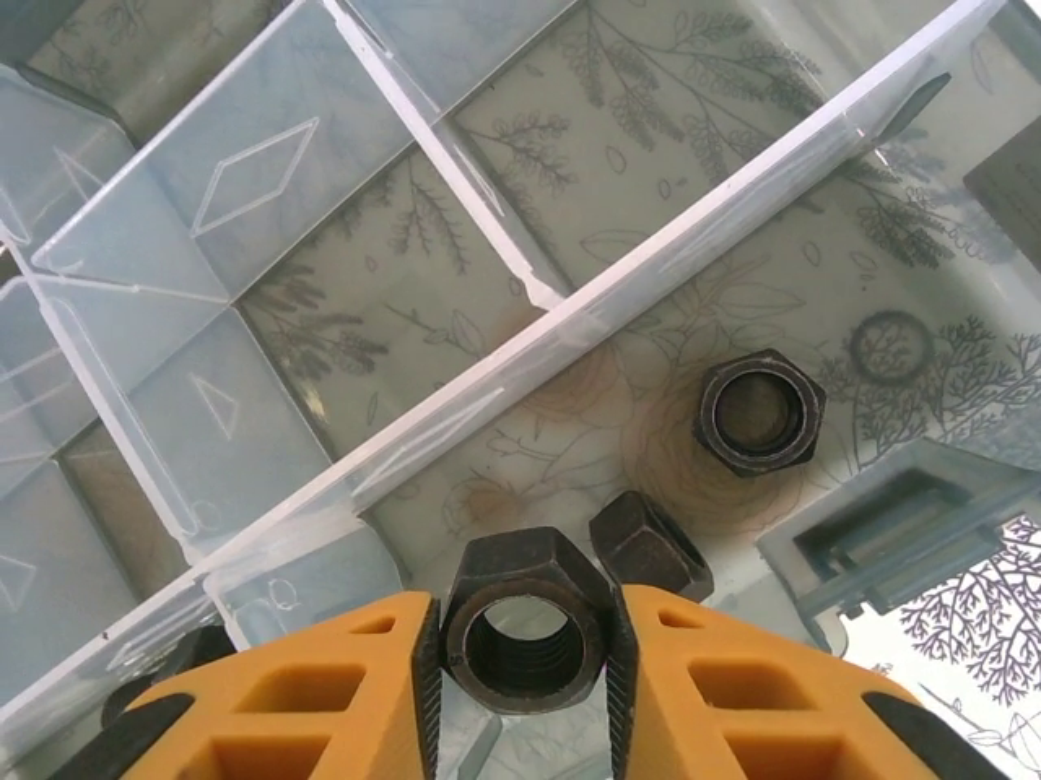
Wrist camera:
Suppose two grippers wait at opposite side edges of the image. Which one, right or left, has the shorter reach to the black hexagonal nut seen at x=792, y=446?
Right.
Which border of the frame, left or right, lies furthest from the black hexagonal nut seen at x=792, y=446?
Left.
